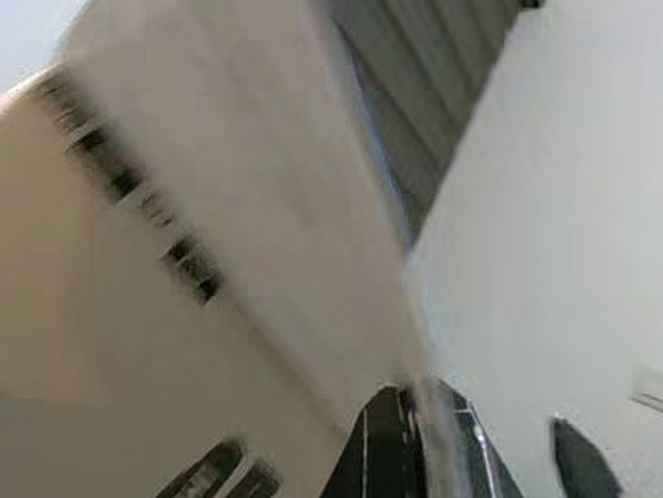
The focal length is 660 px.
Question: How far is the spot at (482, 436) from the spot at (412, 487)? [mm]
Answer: Around 13 millimeters.

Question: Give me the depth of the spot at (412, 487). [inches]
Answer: Around 3.1 inches.

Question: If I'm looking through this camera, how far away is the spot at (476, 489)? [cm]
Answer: Around 7.8 centimeters.

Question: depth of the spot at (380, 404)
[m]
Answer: Around 0.097 meters.

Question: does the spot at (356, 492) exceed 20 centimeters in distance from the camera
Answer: No.

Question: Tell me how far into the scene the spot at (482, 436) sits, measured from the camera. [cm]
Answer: Around 8.7 centimeters.

